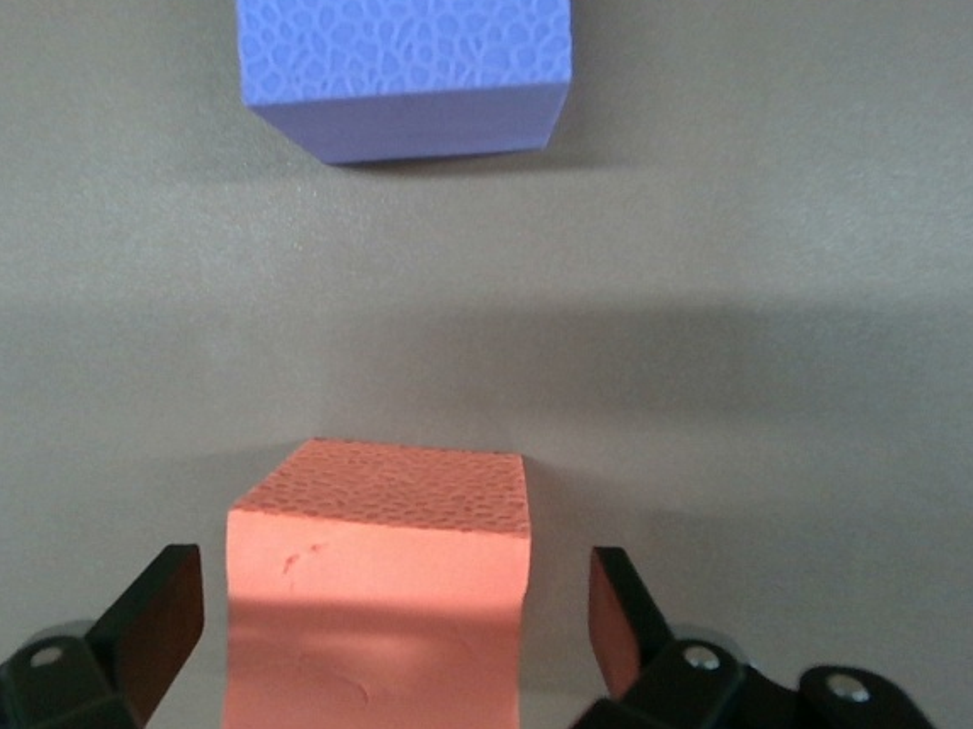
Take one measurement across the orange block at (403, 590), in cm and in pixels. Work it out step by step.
Physical size ≈ 5.6 cm
Edges: (228, 586), (525, 593)
Apparent size = √((525 - 228)² + (593 - 586)²) = 297 px
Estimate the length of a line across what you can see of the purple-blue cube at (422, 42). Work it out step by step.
Physical size ≈ 6.0 cm
Edges: (238, 42), (573, 42)
Apparent size = 573 - 238 = 335 px
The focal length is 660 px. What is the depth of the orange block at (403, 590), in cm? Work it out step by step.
Depth = focal length · physical size / apparent size = 660 · 5.6 / 297 = 12.4 cm
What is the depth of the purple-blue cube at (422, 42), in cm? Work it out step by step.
Depth = focal length · physical size / apparent size = 660 · 6.0 / 335 = 11.8 cm
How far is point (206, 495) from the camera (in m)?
0.188
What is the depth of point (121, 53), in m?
0.180
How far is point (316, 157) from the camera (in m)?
0.166
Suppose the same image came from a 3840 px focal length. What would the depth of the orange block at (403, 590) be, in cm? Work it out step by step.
Depth = focal length · physical size / apparent size = 3840 · 5.6 / 297 = 72.4 cm
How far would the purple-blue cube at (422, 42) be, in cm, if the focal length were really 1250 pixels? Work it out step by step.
Depth = focal length · physical size / apparent size = 1250 · 6.0 / 335 = 22.4 cm
